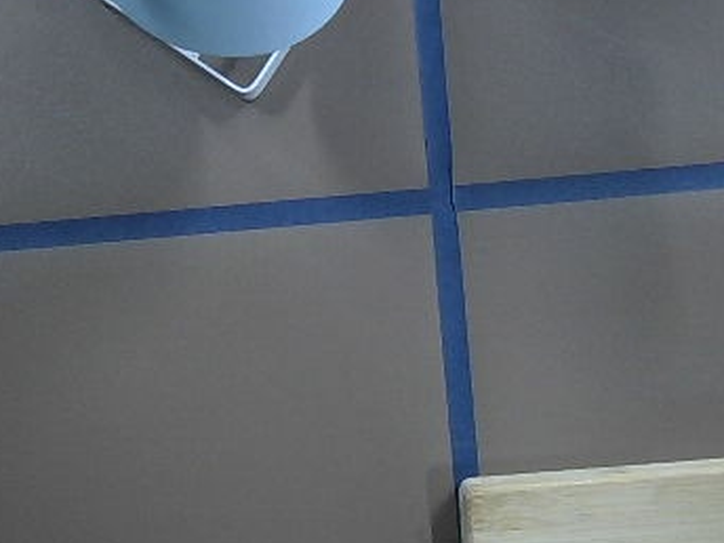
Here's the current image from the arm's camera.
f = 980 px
Input: Camera distance of the surface at [266, 217]? Measure in centimetres.
Output: 37.4
Input: Calculate the distance from the surface at [266, 217] to the surface at [354, 489]. Measure in centimetres.
Output: 10.9
Input: depth from camera for the surface at [156, 455]
Measure in centimetres.
Output: 37.0
Input: What is the true 3D distance from the surface at [419, 531] to the surface at [432, 386]? Measure in centimetres.
Output: 5.6
Input: Find the distance between the surface at [419, 531] and the camera. Measure in centimetres.
Output: 37.0
Input: I need the actual distance from the surface at [156, 455] to the surface at [9, 144], not the on-screen one. Measure in centimetres.
Output: 13.1
Input: Tell me the distance from the viewpoint to the surface at [432, 386]. Measure in centimetres.
Output: 37.2
Input: Work out how far the surface at [9, 144] is from the camera's viewpoint. Measure in centimetres.
Output: 37.3
